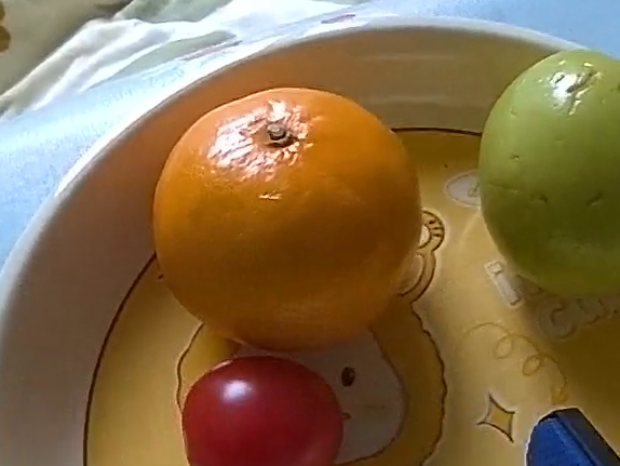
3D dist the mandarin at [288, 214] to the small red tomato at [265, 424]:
4.1 centimeters
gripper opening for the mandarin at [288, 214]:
5.5 centimeters
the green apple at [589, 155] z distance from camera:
12.0 centimeters
